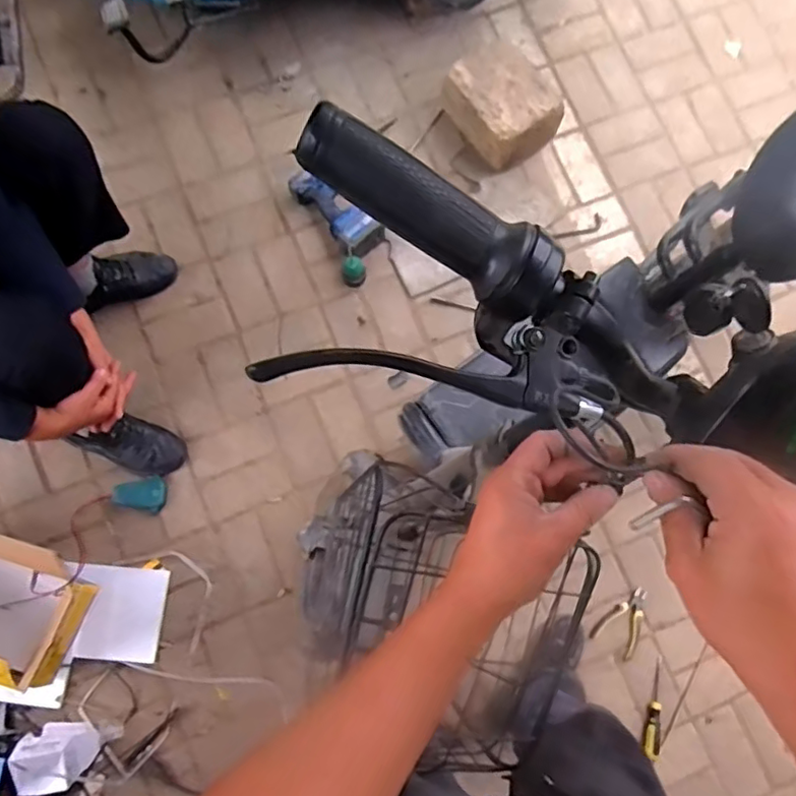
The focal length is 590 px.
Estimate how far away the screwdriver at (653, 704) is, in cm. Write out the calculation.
Edges: (657, 659), (655, 759)
True size across the view ≈ 21.0 cm
Size in the image = sqrt((657 - 655)^2 + (759 - 659)^2) = 100 px
Distance from the camera = focal length * true size / size in the image = 590 * 21.0 / 100 = 123.9 cm
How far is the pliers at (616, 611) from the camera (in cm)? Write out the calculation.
Edges: (639, 587), (624, 661)
True size across the view ≈ 16.2 cm
Size in the image = sqrt((639 - 624)^2 + (661 - 587)^2) = 76 px
Distance from the camera = focal length * true size / size in the image = 590 * 16.2 / 76 = 125.8 cm
